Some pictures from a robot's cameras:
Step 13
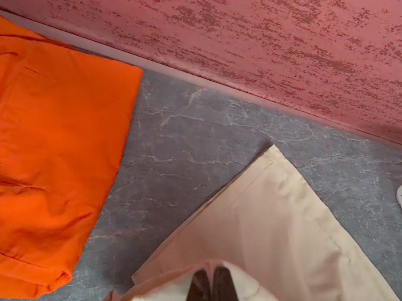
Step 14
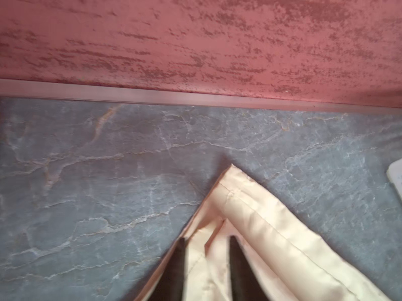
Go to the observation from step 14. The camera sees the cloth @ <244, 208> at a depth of 19.8 centimetres.
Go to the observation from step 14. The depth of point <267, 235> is 19.8 centimetres.
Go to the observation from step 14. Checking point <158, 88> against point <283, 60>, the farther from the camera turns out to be point <158, 88>.
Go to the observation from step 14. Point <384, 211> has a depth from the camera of 25.3 centimetres.
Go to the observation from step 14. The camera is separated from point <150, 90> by 23.1 centimetres.
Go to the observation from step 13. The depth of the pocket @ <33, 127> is 37.4 centimetres.
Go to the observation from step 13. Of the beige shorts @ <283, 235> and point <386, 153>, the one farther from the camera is point <386, 153>.
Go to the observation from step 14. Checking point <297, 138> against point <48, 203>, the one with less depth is point <48, 203>.
